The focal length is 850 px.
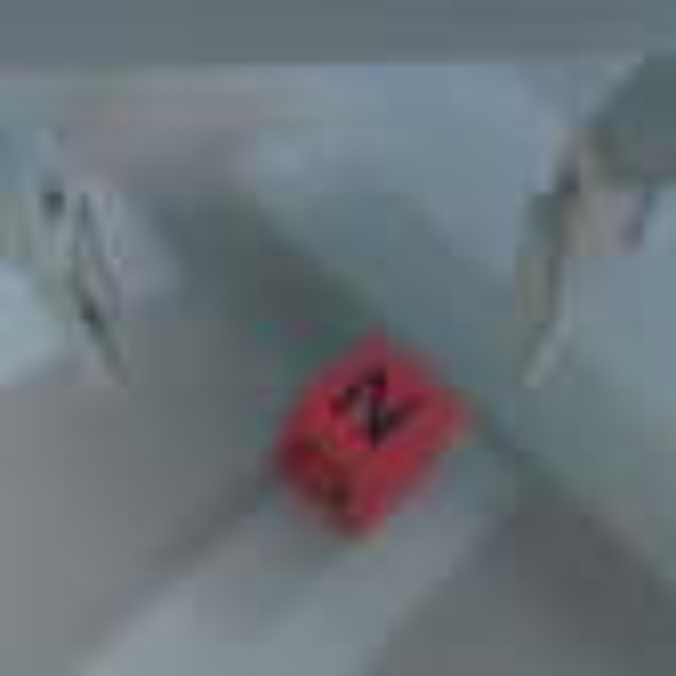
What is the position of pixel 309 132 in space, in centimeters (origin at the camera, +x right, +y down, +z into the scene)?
(-1.5, -8.4, 34.6)

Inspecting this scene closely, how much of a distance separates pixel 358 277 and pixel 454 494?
0.088 meters

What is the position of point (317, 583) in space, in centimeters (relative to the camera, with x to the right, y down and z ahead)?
(-0.8, 6.9, 23.9)

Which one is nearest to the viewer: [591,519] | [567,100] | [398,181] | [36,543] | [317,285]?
[36,543]

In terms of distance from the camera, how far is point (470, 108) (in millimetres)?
373

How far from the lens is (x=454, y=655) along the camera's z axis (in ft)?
0.767

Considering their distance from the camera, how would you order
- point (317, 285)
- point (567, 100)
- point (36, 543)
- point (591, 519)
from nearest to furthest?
point (36, 543), point (591, 519), point (317, 285), point (567, 100)

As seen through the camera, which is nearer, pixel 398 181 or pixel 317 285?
pixel 317 285

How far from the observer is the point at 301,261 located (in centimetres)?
30.5

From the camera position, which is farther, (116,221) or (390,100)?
(390,100)

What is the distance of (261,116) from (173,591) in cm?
19.7

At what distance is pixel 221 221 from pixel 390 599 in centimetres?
14.8

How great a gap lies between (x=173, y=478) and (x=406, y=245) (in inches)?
4.99

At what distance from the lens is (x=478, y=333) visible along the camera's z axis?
0.985ft

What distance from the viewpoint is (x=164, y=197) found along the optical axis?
0.311 m

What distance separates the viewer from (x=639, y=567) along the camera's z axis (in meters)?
0.260

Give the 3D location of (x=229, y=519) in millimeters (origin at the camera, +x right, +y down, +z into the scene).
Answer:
(-34, 52, 245)

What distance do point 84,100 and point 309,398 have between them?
178 mm

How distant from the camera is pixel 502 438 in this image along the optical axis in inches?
10.90

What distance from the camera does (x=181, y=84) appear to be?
1.145 ft

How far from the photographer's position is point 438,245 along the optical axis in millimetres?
322

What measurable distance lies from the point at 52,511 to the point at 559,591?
5.79 inches

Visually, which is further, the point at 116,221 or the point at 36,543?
the point at 116,221
